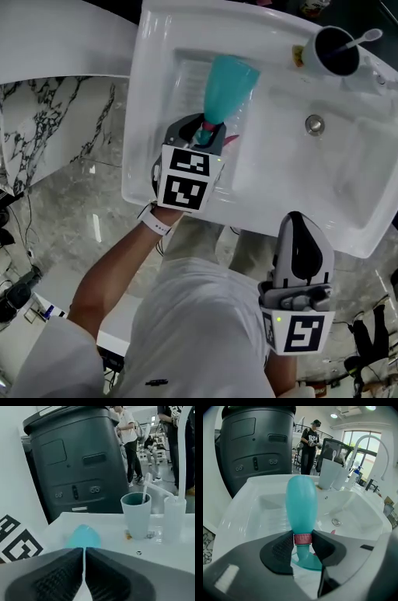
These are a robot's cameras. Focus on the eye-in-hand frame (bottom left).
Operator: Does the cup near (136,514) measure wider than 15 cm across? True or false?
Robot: false
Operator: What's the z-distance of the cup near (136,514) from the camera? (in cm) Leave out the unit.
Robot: 29.3
